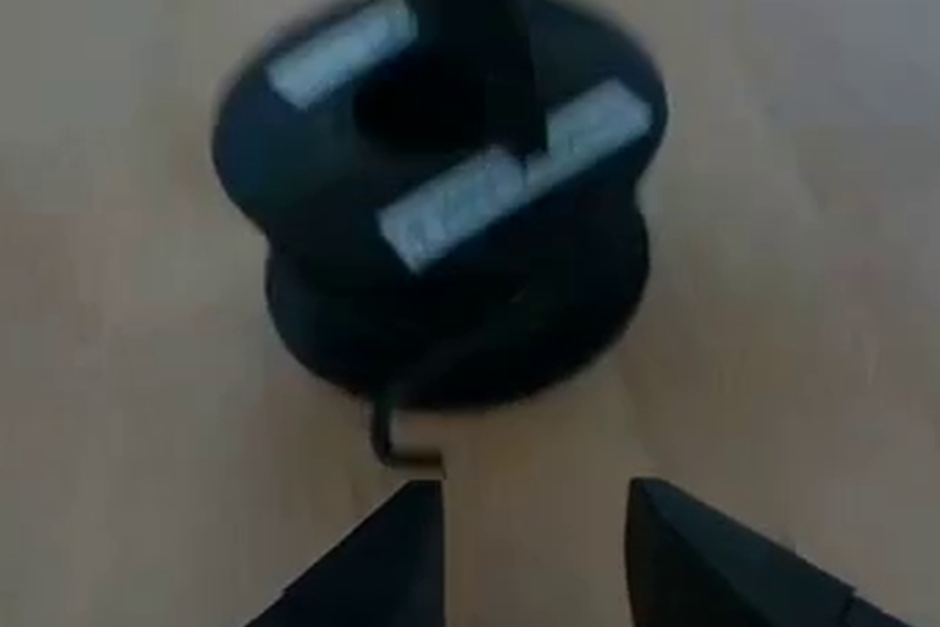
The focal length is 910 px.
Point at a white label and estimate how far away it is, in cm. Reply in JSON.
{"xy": [492, 187], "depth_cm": 11.9}
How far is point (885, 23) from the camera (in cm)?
18.9
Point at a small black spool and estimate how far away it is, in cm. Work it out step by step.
Pixel: (436, 134)
Opposite edges: (311, 21), (597, 353)
Size in the image = sqrt((597 - 311)^2 + (353 - 21)^2) = 438 px
Actual size ≈ 6.9 cm
Depth = focal length * actual size / size in the image = 910 * 6.9 / 438 = 14.3 cm
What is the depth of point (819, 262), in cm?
15.1
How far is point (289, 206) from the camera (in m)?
0.123
